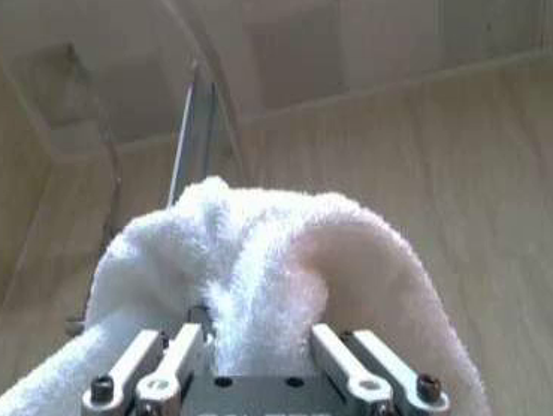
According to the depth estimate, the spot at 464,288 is 1.4 m from the camera.
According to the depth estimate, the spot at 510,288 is 1.4 m from the camera.
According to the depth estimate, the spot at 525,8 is 1.7 m from the camera.
